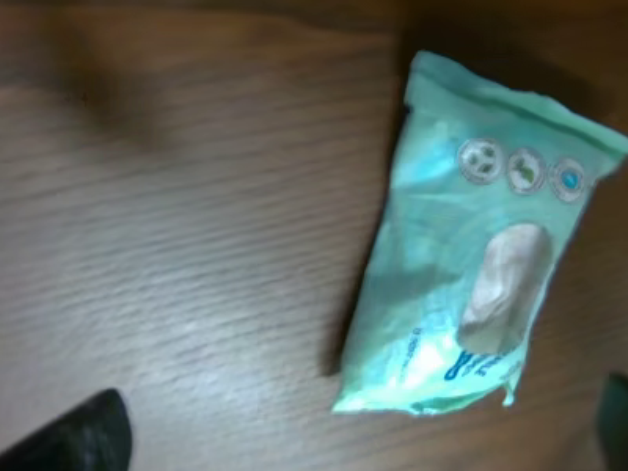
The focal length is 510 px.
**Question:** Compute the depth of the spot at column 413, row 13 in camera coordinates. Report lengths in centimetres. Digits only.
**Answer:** 15.5

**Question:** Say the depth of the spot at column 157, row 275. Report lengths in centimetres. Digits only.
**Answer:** 16.4

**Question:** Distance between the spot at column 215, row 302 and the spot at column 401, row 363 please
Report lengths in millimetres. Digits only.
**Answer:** 64

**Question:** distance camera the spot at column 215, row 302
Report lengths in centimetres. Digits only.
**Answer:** 17.1

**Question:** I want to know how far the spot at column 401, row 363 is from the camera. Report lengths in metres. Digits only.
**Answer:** 0.162

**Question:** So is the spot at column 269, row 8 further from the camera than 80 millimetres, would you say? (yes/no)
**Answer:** Yes.

